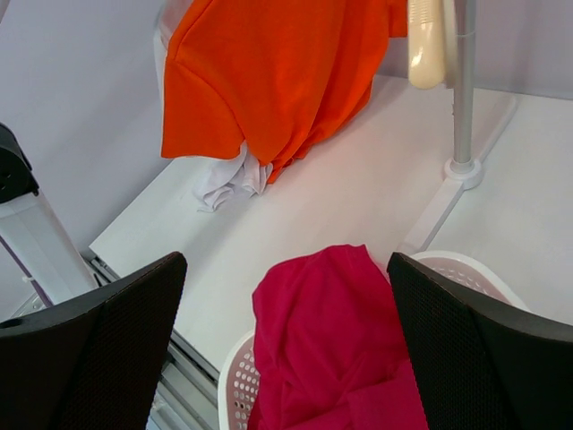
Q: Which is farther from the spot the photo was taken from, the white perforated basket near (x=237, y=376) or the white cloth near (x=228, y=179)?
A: the white cloth
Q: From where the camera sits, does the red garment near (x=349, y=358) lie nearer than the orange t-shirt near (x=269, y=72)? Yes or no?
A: yes
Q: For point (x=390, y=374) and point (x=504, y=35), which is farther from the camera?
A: point (x=504, y=35)
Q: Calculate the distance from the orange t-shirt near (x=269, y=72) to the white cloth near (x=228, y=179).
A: 8.6 in
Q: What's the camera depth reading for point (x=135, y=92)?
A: 30.3 in
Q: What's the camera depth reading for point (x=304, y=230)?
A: 24.1 in
